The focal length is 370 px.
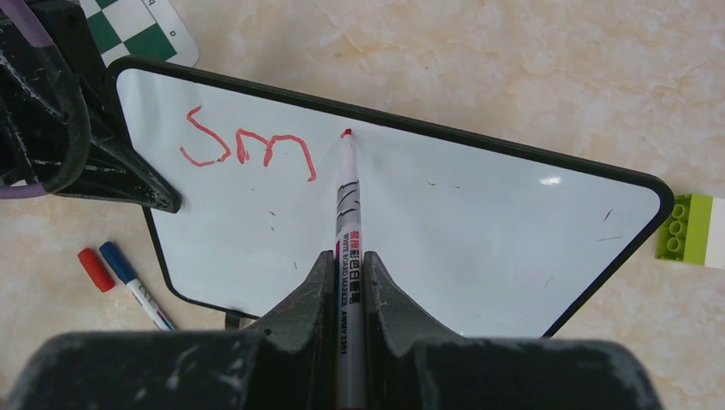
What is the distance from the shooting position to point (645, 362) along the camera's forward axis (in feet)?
1.16

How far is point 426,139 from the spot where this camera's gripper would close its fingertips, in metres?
0.07

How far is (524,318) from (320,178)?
0.568 ft

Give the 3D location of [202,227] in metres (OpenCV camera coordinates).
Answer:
(-0.109, 0.014, 0.251)

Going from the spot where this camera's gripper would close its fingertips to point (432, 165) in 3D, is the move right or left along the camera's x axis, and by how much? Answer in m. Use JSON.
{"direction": "right", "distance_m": 0.040}

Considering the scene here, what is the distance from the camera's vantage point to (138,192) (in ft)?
0.75

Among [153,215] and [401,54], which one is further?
[401,54]

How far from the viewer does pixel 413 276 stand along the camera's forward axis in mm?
250

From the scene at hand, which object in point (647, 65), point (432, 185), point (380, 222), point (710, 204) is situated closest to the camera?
point (432, 185)

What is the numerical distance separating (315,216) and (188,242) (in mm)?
103

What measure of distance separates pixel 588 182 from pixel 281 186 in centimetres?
16.6

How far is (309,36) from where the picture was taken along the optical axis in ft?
1.17

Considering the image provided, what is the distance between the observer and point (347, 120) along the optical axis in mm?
186

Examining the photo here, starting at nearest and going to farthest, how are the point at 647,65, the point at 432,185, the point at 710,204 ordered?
the point at 432,185
the point at 710,204
the point at 647,65

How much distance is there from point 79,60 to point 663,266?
499 mm

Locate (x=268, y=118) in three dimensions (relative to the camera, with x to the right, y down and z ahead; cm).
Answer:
(-4.9, -4.6, 19.1)

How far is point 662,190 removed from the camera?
18.1cm

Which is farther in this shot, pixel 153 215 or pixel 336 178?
pixel 153 215

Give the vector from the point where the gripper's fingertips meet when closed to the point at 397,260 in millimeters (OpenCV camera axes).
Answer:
(27, 14, 94)

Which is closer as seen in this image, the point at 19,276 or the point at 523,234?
the point at 523,234

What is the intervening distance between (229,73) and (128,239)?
182 mm

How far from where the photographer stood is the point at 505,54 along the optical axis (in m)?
0.36

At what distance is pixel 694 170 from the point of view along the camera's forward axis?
36.6 centimetres

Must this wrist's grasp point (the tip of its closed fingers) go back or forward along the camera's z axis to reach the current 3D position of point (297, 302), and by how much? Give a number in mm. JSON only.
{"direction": "back", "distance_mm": 59}

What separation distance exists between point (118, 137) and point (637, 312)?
45.7 centimetres

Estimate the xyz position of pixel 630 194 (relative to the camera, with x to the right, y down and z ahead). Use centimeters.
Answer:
(13.6, -0.7, 18.5)

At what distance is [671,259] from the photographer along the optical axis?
1.125 ft
